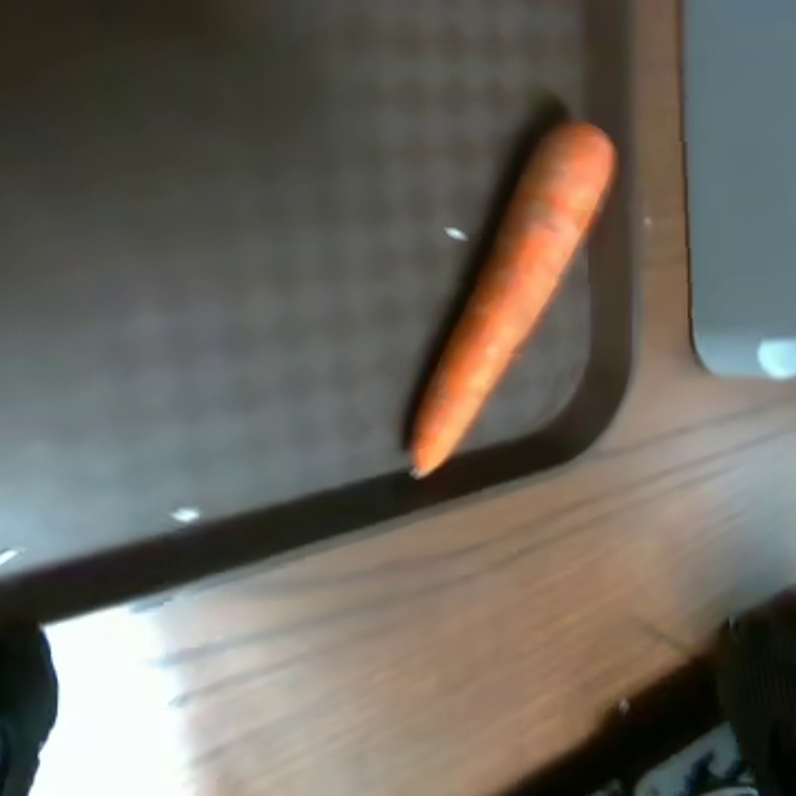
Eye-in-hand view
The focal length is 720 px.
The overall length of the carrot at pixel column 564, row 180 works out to 13 cm.
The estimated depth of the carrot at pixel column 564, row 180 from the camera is 23 cm.
